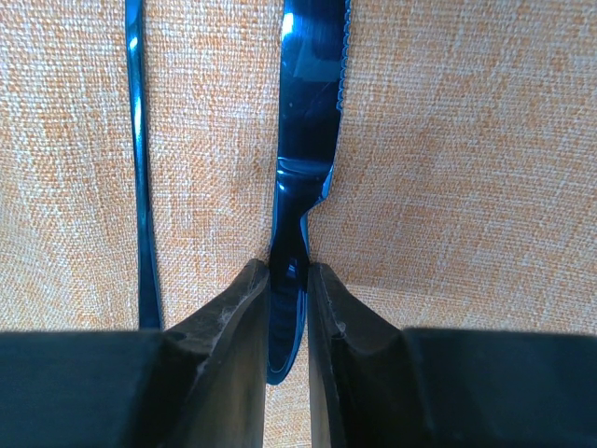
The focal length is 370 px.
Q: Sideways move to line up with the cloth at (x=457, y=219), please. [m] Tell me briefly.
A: Around 0.064 m to the right.
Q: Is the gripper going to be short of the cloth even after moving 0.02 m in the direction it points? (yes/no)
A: no
